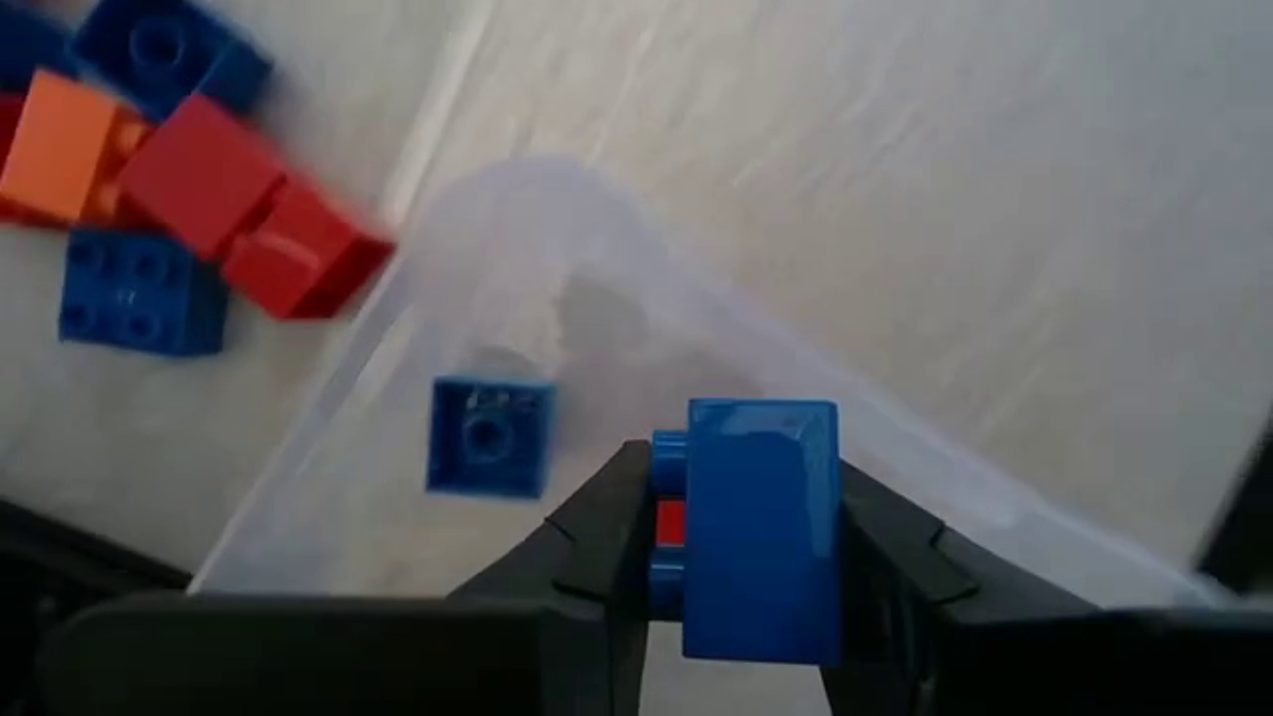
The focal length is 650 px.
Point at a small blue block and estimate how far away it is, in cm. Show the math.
Location: (144, 295)
Opposite edges: (139, 348), (151, 235)
Size in pixels = √((151 − 139)² + (348 − 235)²) = 114 px
Physical size ≈ 3.0 cm
Depth = focal length × physical size / size in pixels = 650 × 3.0 / 114 = 17.1 cm
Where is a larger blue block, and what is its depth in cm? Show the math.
Location: (762, 476)
Opposite edges: (761, 661), (767, 401)
Size in pixels = √((767 − 761)² + (661 − 401)²) = 260 px
Physical size ≈ 3.2 cm
Depth = focal length × physical size / size in pixels = 650 × 3.2 / 260 = 8.0 cm
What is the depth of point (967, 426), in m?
0.208
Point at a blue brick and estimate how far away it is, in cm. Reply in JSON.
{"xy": [156, 46], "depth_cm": 16.4}
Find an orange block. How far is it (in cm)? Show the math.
Location: (82, 132)
Opposite edges: (62, 220), (104, 94)
Size in pixels = √((104 − 62)² + (220 − 94)²) = 133 px
Physical size ≈ 3.2 cm
Depth = focal length × physical size / size in pixels = 650 × 3.2 / 133 = 15.6 cm
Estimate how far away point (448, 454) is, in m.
0.176
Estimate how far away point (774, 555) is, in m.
0.079
